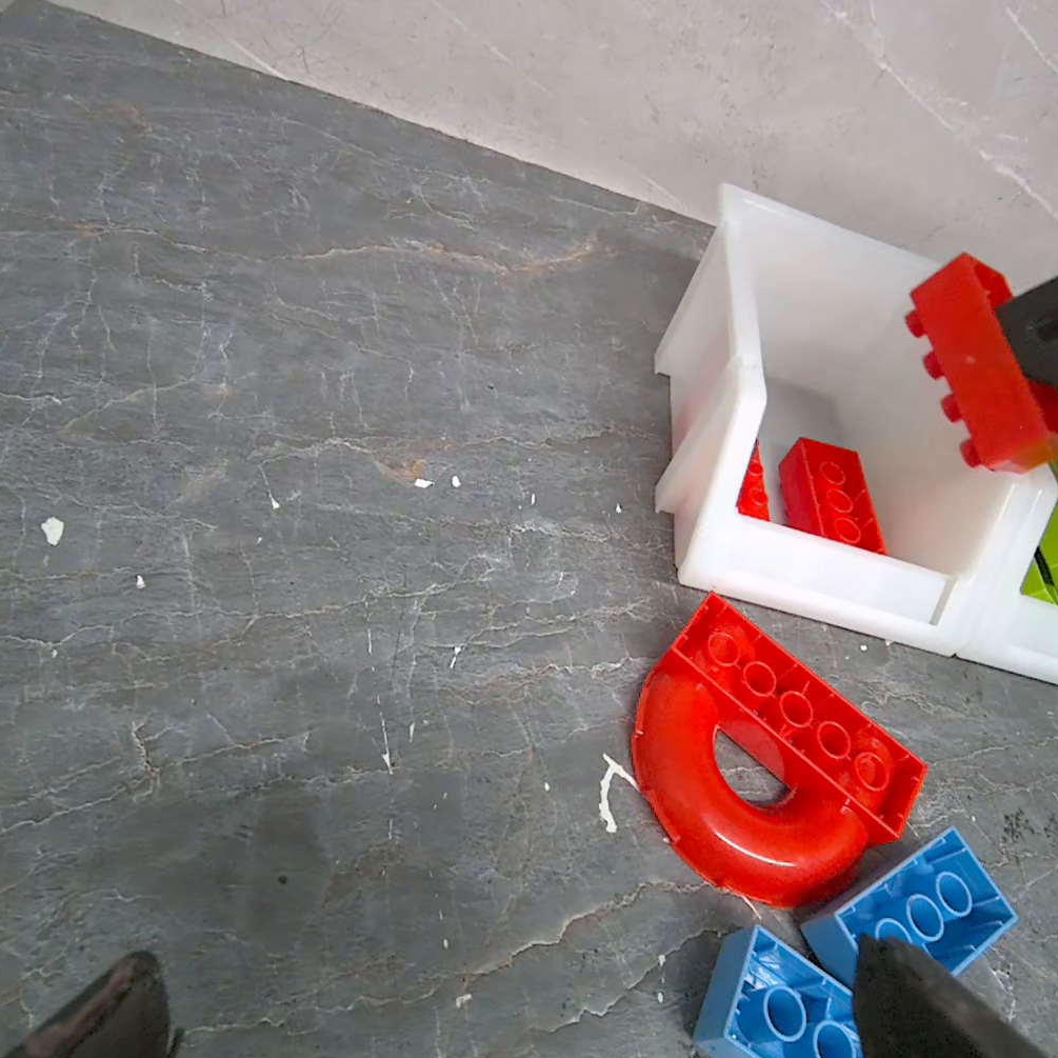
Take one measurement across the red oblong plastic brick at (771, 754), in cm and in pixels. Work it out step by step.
Physical span ≈ 8.2 cm
Edges: (686, 860), (828, 686)
Span in the image = √((828 - 686)² + (860 - 686)²) = 225 px
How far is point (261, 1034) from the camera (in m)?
0.182
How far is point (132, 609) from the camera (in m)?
0.231
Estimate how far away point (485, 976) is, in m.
0.203
